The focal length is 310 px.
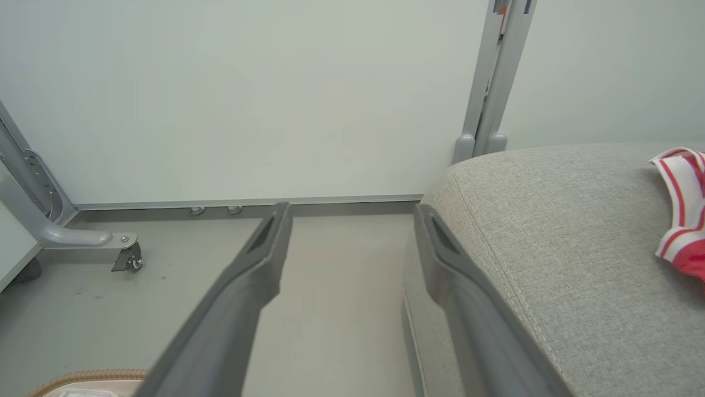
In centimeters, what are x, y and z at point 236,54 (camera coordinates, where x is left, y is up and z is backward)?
(20.7, 26.0, -53.1)

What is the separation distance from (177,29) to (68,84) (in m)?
0.26

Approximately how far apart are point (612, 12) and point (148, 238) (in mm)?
1072

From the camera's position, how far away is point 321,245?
0.73 m

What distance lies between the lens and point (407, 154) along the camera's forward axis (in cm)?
67.6

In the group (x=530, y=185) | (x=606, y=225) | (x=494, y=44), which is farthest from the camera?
(x=494, y=44)

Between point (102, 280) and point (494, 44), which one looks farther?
point (102, 280)

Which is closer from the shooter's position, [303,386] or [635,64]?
[303,386]

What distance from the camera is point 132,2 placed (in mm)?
468

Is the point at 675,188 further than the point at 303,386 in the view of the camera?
No

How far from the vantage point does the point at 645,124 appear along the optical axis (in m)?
0.64

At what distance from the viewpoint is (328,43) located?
0.53 m

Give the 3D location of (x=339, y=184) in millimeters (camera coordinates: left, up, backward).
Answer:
(30, 33, -718)

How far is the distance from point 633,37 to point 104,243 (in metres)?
1.11

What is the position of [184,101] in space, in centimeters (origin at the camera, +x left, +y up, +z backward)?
(32.8, 19.1, -57.9)

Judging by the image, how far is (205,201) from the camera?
73.4cm

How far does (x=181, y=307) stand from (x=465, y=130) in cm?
68.2

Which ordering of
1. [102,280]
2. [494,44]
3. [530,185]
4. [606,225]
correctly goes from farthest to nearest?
1. [102,280]
2. [494,44]
3. [530,185]
4. [606,225]

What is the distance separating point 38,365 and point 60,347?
0.129 feet

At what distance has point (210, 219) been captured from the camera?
0.80m

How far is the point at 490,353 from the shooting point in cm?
6.2

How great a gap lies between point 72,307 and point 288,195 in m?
0.50

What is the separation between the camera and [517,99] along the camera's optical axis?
23.91 inches
